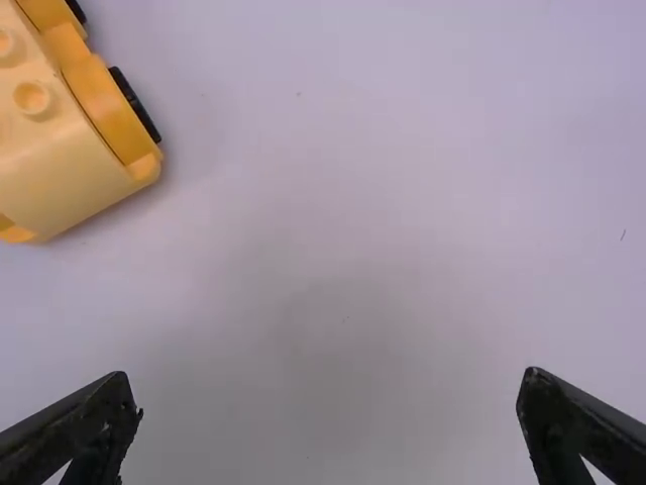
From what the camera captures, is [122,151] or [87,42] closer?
[122,151]

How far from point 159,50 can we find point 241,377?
0.414ft

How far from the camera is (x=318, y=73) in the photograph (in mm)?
159

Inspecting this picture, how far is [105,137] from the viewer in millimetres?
117

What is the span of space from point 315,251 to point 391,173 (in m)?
0.04

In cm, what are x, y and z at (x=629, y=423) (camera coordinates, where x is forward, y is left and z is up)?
(6.6, -5.1, -3.0)

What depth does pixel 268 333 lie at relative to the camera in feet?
0.49

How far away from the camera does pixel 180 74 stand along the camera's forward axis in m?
0.15

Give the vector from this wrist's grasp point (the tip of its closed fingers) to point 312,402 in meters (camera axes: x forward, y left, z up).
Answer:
(0.056, 0.005, -0.025)

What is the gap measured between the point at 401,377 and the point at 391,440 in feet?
0.08

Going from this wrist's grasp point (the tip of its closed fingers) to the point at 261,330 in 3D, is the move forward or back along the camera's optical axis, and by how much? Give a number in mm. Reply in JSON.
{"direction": "forward", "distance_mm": 54}

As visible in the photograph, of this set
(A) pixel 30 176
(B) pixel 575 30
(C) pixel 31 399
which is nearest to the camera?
(A) pixel 30 176

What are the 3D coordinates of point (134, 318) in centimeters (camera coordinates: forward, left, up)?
(14.1, 6.8, -2.6)

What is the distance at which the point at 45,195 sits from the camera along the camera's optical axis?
11.2 cm

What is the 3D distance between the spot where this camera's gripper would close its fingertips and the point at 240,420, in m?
0.07

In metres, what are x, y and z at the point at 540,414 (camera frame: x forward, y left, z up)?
(0.085, -0.047, -0.036)

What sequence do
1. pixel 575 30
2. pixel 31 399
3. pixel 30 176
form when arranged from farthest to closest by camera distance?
pixel 575 30, pixel 31 399, pixel 30 176

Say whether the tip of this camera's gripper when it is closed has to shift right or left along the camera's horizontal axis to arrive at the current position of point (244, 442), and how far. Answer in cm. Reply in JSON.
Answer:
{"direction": "left", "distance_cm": 3.0}

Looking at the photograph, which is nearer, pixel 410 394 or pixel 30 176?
pixel 30 176

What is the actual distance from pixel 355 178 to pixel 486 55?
84mm

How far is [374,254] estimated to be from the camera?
15.9 cm

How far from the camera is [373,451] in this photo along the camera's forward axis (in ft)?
0.51

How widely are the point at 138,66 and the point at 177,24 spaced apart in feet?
0.07

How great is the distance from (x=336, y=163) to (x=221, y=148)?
4.5cm

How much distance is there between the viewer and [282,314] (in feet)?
0.49

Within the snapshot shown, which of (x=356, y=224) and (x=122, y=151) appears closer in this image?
(x=122, y=151)

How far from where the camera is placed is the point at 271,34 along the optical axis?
0.16m
